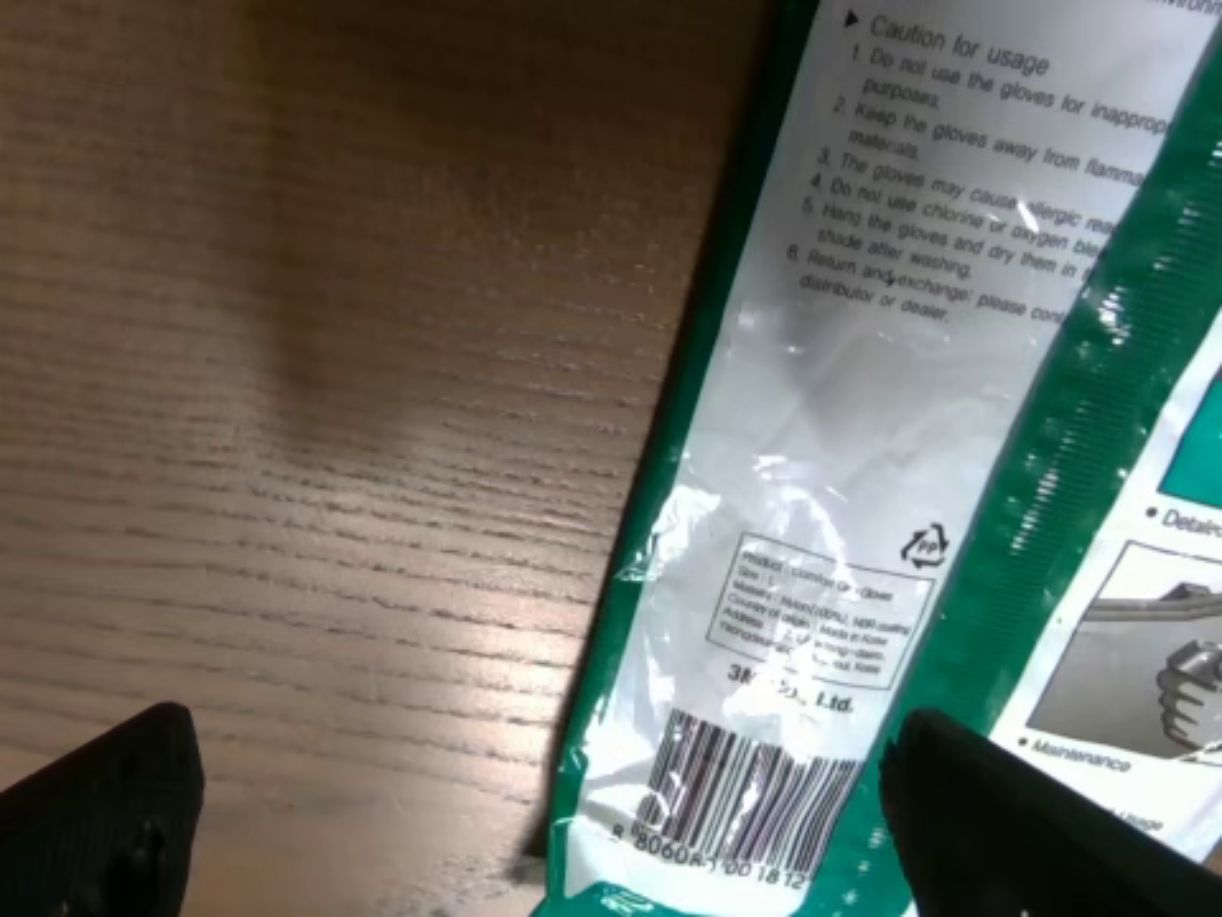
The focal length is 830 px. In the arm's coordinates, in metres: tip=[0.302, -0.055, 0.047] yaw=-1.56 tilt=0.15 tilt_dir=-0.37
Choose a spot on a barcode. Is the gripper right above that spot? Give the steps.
Barcode: at (744, 803)
Going straight down, the gripper lands at: (515, 546)
Offset right in the image ≈ 0.042 m
Offset up in the image ≈ -0.045 m
Image right, in the arm's axes = (cos(yaw), sin(yaw)) = (cos(-1.56), sin(-1.56)) = (0.011, -1.000)
Image up, in the arm's axes = (-sin(yaw), cos(yaw)) = (1.000, 0.011)
Move = offset right × image right + offset up × image up = 0.042 × (0.011, -1.000) + (-0.045) × (1.000, 0.011) = (-0.045, -0.042) m
Goal = tip + move = (0.302, -0.055) + (-0.045, -0.042) = (0.257, -0.097) m
Distance to move = √((-0.045)² + (-0.042)²) = 0.062 m
Lined up (within 0.02 m)? 0.062 ≥ 0.02, so no
